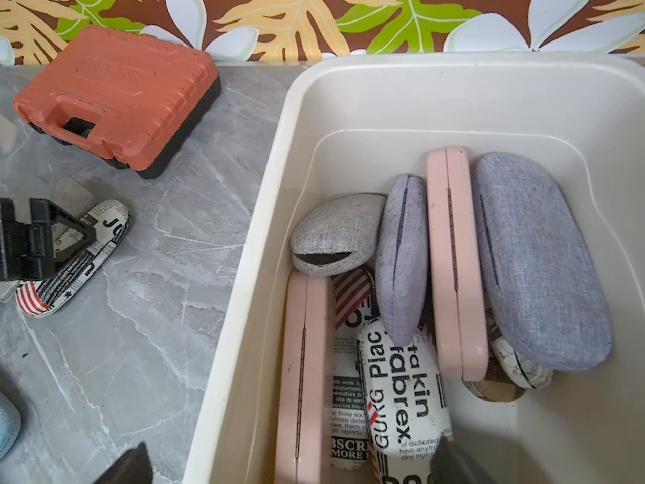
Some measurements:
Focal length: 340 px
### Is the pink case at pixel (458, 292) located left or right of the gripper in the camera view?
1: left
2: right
2: right

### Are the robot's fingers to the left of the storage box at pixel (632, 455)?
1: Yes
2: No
1: Yes

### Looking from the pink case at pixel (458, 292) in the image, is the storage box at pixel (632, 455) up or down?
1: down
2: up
1: down

